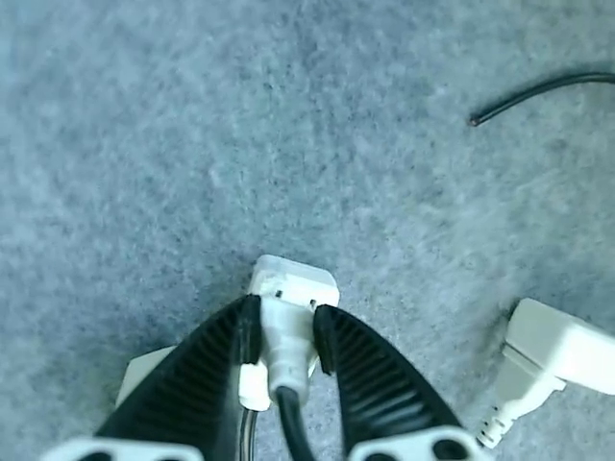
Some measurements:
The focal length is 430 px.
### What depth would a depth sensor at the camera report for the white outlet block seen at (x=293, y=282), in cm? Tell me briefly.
13.4 cm or so.

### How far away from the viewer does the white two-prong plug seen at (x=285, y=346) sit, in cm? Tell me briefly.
Approximately 11.5 cm.

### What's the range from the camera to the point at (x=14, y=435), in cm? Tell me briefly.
Looks like 15.6 cm.

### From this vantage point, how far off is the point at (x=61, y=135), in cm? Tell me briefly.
About 13.9 cm from the camera.

